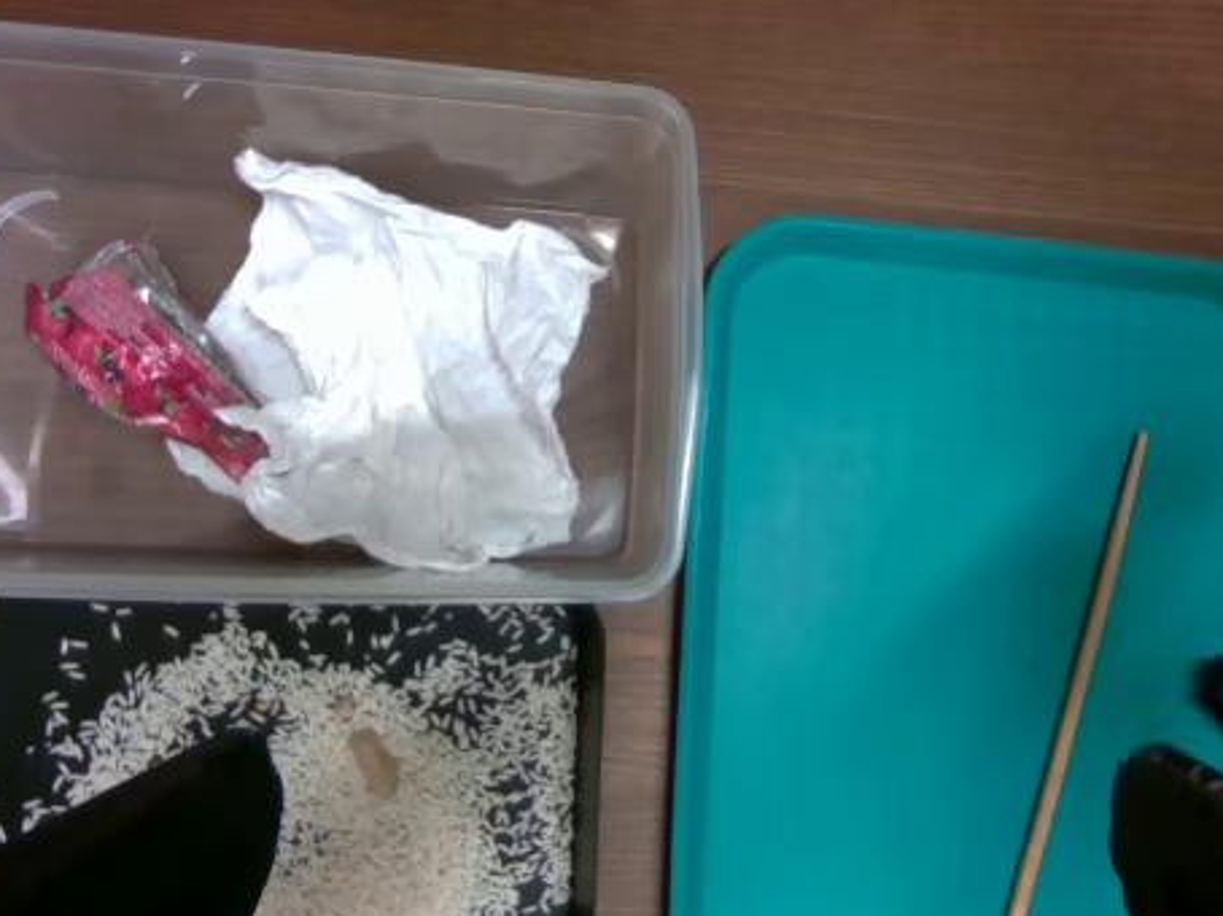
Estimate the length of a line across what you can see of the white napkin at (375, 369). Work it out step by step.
Physical size ≈ 14.6 cm
Edge pixels: (213, 332), (551, 410)
Size in pixels = √((551 - 213)² + (410 - 332)²) = 347 px
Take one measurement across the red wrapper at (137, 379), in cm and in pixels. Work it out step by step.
Physical size ≈ 4.8 cm
Edge pixels: (98, 406), (203, 335)
Size in pixels = √((203 - 98)² + (406 - 335)²) = 127 px
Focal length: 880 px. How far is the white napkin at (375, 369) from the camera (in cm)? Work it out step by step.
Distance = focal length · physical size / size in pixels = 880 · 14.6 / 347 = 37.0 cm
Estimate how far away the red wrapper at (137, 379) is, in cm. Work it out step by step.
Distance = focal length · physical size / size in pixels = 880 · 4.8 / 127 = 33.3 cm
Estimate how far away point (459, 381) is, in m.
0.380
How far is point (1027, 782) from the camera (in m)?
0.412
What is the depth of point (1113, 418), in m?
0.438
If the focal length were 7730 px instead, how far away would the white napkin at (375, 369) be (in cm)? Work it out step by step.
Distance = focal length · physical size / size in pixels = 7730 · 14.6 / 347 = 325.2 cm
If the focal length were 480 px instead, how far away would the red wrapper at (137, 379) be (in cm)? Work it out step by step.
Distance = focal length · physical size / size in pixels = 480 · 4.8 / 127 = 18.1 cm
